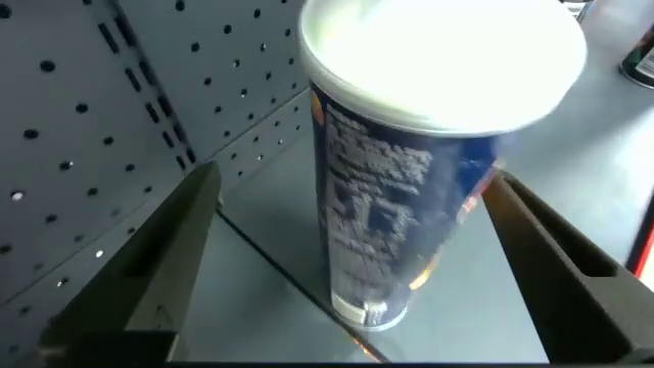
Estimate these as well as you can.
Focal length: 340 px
Any idea how far the can at (409, 204) is from the point at (165, 32)?
[A] 0.060 m [B] 0.125 m [C] 0.181 m [D] 0.086 m
C
Any idea how far the point at (25, 200) is from the point at (448, 117)?
[A] 0.230 m [B] 0.431 m
A
Any idea how far the point at (221, 279) is from the point at (122, 75)?
[A] 0.107 m [B] 0.159 m [C] 0.072 m
B
Any idea how far the point at (229, 66) is from the point at (61, 228)?
[A] 0.078 m [B] 0.154 m [C] 0.020 m [D] 0.040 m
B
Which is nearest the camera out of the can at (409, 204) and the point at (448, 117)?
[A] the can at (409, 204) [B] the point at (448, 117)
B
What is the distance between the camera and the point at (221, 279)?
[A] 0.268 m [B] 0.156 m
A
i need the depth for the point at (122, 75)
[A] 0.196 m [B] 0.097 m
A
Along the viewing direction, how far away is the point at (25, 200)?
[A] 0.192 m [B] 0.392 m
A
